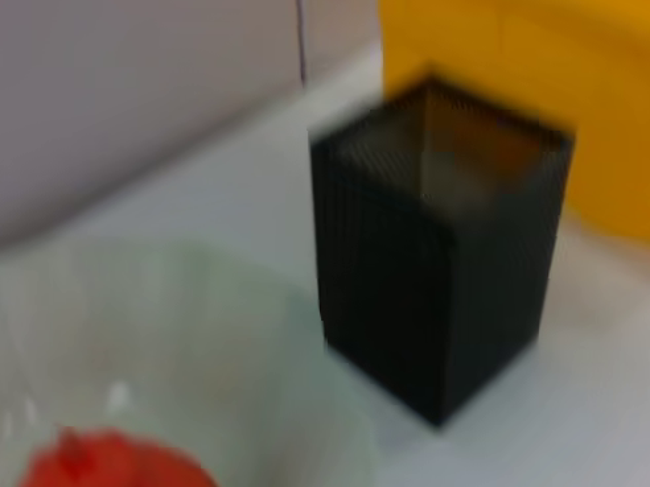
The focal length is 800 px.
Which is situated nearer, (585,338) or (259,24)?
(585,338)

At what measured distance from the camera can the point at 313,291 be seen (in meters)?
0.42

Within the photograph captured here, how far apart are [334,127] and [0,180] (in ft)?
0.63

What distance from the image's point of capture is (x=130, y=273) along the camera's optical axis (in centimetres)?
35.3

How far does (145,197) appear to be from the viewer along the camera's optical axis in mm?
480

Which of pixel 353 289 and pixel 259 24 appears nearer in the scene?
pixel 353 289

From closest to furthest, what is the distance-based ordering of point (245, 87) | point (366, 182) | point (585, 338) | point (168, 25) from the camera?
point (366, 182)
point (585, 338)
point (168, 25)
point (245, 87)

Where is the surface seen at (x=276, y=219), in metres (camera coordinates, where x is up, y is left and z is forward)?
(0.014, 0.028, 0.462)

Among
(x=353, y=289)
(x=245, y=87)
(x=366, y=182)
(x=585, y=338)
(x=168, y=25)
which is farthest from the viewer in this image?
(x=245, y=87)

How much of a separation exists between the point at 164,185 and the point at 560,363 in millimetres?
252

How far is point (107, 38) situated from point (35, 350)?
0.17 meters

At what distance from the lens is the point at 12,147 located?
40.7 centimetres

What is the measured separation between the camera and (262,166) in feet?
1.65

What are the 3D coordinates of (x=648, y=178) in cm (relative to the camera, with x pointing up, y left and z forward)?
(3.0, -14.9, 37.5)

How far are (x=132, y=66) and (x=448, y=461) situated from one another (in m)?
0.26

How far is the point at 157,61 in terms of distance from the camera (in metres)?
0.45

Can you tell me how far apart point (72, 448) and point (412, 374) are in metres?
0.14

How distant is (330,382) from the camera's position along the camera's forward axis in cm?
30.3

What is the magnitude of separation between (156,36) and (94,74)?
42 mm

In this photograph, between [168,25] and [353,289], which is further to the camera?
[168,25]

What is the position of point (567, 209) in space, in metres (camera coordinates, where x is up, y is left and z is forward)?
(0.020, -0.137, 0.456)

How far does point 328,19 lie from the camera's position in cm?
53.2

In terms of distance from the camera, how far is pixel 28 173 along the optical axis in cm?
42.0
